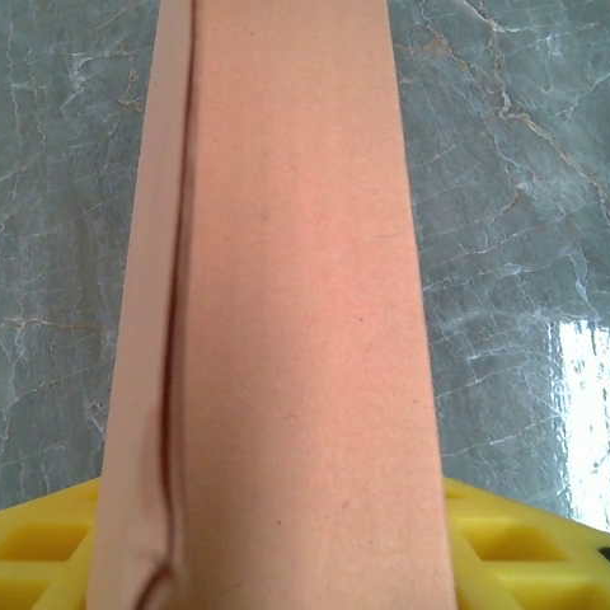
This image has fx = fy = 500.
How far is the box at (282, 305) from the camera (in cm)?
6.7
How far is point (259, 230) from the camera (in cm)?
6.9
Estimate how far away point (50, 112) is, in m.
0.228
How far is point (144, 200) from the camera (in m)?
0.074
